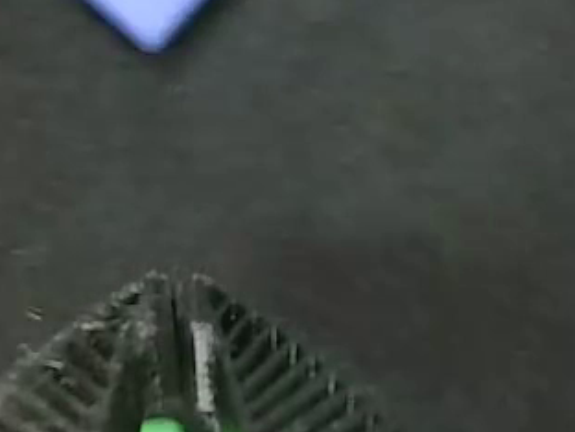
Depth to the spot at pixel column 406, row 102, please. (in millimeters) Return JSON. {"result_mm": 163}
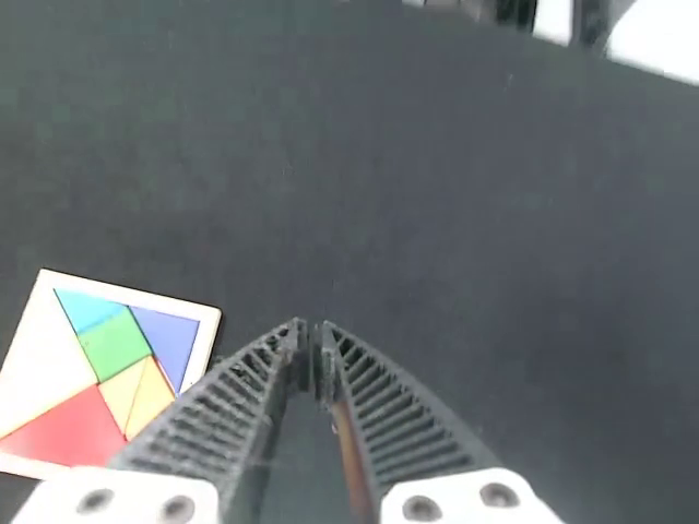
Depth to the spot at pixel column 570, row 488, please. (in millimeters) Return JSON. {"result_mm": 324}
